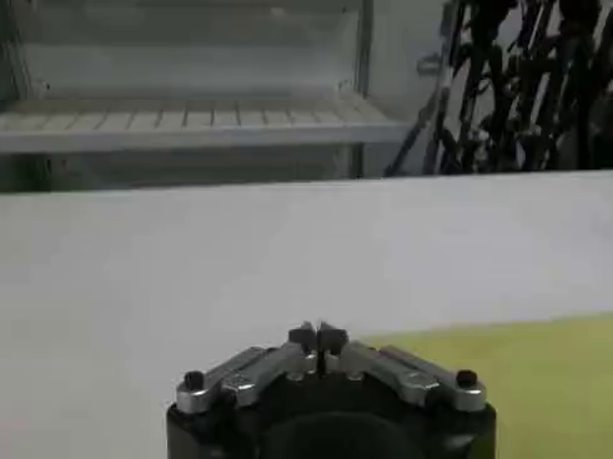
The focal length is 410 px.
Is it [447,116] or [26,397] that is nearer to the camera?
[26,397]

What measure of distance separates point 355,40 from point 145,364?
1136 millimetres

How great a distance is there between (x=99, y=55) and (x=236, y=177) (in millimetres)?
480

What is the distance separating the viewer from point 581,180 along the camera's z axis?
19.77 inches

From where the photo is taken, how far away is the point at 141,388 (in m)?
0.210

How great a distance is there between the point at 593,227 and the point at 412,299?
0.230 meters

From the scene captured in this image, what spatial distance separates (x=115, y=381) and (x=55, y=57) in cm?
110.3

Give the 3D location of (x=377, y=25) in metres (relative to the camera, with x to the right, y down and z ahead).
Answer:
(0.186, -0.535, 1.091)

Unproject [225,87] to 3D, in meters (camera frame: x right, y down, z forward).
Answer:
(-0.227, -0.394, 1.142)

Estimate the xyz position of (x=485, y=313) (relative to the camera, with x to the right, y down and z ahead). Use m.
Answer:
(0.118, 0.056, 0.276)

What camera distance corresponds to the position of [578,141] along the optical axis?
1294mm

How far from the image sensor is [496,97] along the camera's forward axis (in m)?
0.974

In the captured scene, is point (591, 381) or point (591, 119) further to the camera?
point (591, 119)

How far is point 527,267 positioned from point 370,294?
136 millimetres

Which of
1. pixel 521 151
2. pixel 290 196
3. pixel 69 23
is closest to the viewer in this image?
pixel 290 196

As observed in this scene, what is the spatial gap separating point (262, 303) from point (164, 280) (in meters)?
0.076

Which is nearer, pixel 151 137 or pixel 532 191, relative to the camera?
pixel 532 191

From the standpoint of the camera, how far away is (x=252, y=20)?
108.9 centimetres

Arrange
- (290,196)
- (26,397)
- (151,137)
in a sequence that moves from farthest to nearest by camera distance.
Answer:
1. (151,137)
2. (290,196)
3. (26,397)

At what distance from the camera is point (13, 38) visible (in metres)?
0.984

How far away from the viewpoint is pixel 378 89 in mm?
1163

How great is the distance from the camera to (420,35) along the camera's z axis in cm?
113.9

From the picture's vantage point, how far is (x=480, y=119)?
1.058 meters
